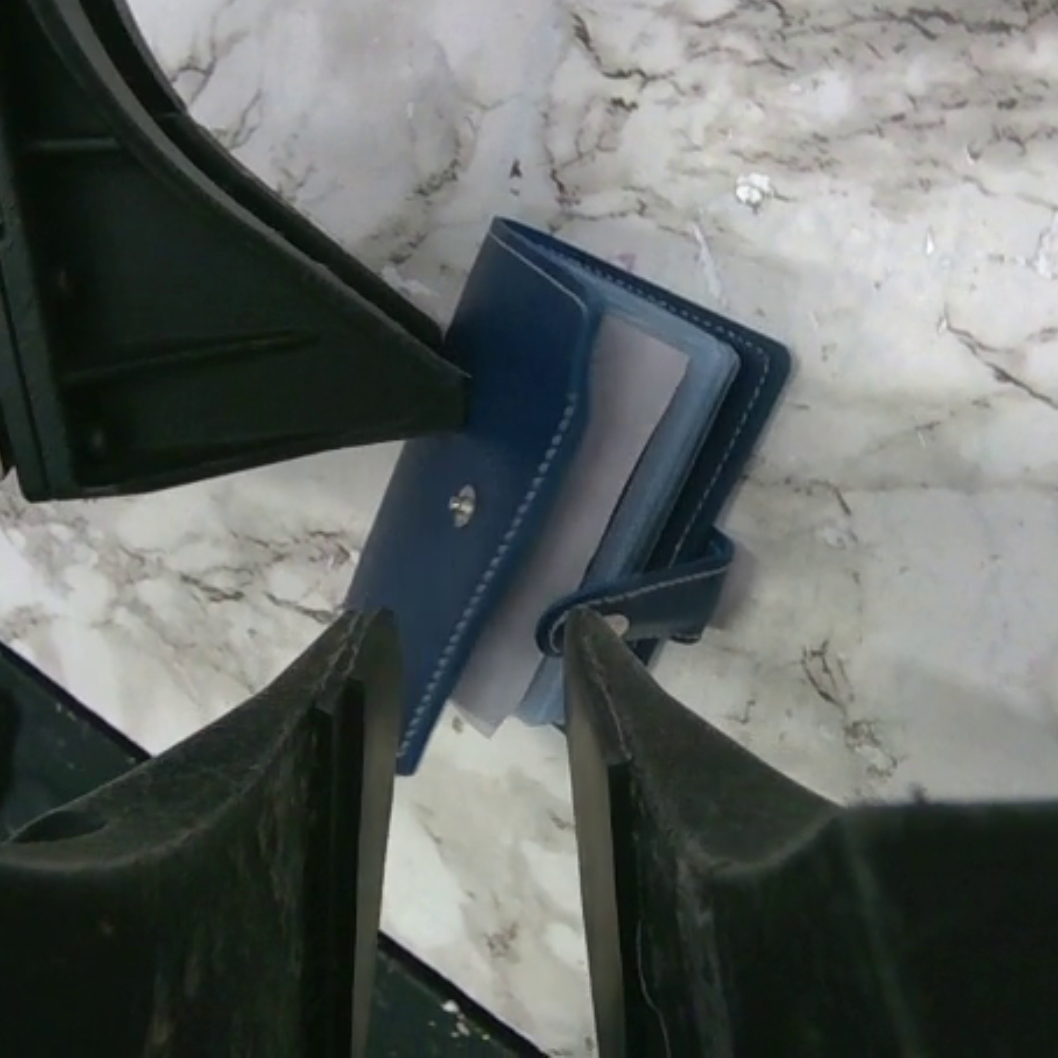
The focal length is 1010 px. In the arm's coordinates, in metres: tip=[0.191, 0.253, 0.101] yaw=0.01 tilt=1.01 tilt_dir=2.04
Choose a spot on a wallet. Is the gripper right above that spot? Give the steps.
Wallet: at (553, 509)
Spot straight below the gripper: (680, 594)
Gap right in the image ≈ -0.020 m
Gap up in the image ≈ 0.017 m
Image right, in the arm's axes = (cos(yaw), sin(yaw)) = (cos(0.01), sin(0.01)) = (1.000, 0.010)
Image up, in the arm's axes = (-sin(yaw), cos(yaw)) = (-0.010, 1.000)
Move = gap right * image right + gap up * image up = -0.020 * (1.000, 0.010) + 0.017 * (-0.010, 1.000) = (-0.020, 0.017) m
Target = tip + move = (0.191, 0.253) + (-0.020, 0.017) = (0.171, 0.270) m
Length of the move = sqrt((-0.020)^2 + 0.017^2) = 0.026 m
Lined up (within 0.02 m)? 0.026 >= 0.02, so no
